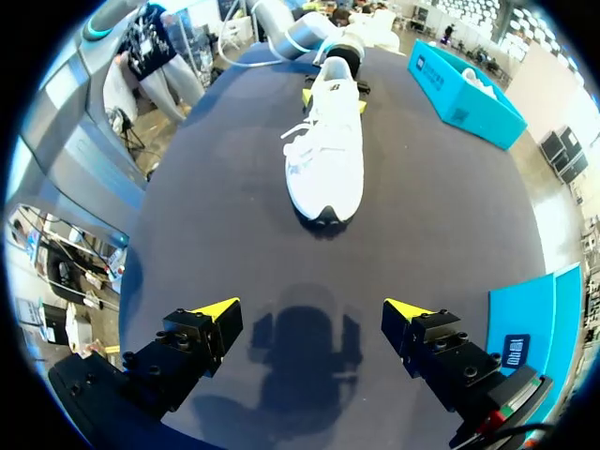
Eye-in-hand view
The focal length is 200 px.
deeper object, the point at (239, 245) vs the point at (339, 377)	point at (239, 245)
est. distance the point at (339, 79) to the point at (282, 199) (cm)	24.2
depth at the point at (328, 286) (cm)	23.3
